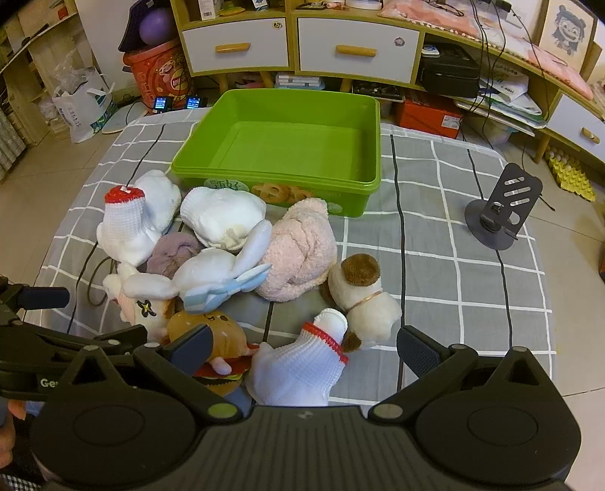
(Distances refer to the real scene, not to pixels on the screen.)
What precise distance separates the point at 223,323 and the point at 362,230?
0.651 feet

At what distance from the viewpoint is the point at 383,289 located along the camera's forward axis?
11.83 inches

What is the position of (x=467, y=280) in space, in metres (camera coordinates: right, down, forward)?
(0.196, 0.022, 0.299)

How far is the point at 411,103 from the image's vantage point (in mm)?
802

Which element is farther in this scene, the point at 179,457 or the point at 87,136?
the point at 87,136

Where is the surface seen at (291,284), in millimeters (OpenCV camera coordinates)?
(-12, 21, 273)

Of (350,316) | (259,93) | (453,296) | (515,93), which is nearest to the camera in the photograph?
(350,316)

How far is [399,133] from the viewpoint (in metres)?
0.427

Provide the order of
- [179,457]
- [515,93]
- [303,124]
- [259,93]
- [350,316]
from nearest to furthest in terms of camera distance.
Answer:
[179,457]
[350,316]
[259,93]
[303,124]
[515,93]

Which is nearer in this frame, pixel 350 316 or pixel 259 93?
pixel 350 316

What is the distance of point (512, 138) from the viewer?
35.27 inches

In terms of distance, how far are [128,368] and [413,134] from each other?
0.498 metres

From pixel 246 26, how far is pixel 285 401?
972mm

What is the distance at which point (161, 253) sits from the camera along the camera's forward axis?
10.45 inches

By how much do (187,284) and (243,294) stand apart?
0.314 feet

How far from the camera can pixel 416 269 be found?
12.22 inches

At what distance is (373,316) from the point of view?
241 millimetres

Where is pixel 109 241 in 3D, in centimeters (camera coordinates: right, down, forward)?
(-21.1, -2.3, 25.2)

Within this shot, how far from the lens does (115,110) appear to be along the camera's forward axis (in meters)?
1.120

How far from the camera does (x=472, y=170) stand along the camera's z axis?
385 millimetres

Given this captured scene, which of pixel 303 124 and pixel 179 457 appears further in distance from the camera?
pixel 303 124

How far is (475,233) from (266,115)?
1.248 feet

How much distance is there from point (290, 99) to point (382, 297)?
0.348 meters
